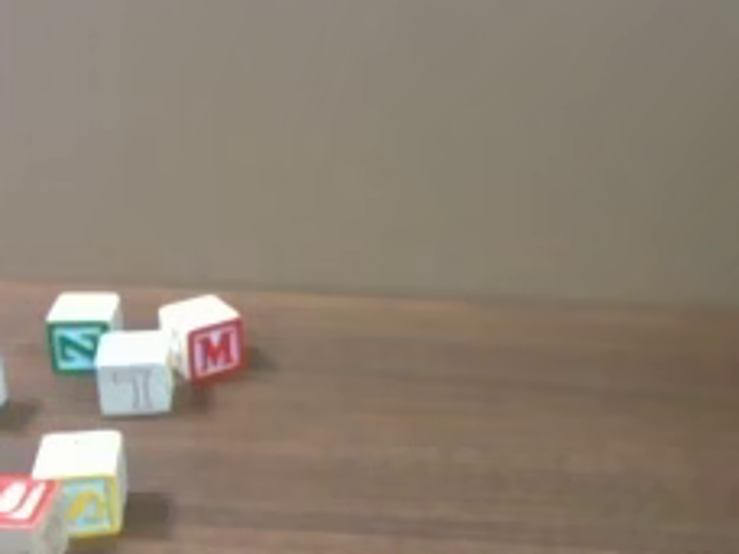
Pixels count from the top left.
- Work out how far the point at (400,160) is from the point at (419,500). [m] Just the number.
= 0.233
- What is the Euclidean distance between the point at (711,134) and the point at (393,416) in m? Just the number.
= 0.250
- Give the depth of the point at (711,134) relative to the camera. [m] Just the number.
= 0.589
- At what distance from the camera does the point at (646,438) appear in m? Just the number.
= 0.493
- For the point at (393,416) and the point at (270,231), whose distance to the camera is larger?
= point at (270,231)
- Which of the point at (400,160) and the point at (717,532) is the camera farther from?
= point at (400,160)
- How much distance separates the camera from the point at (419,500) in m? Just the number.
= 0.452
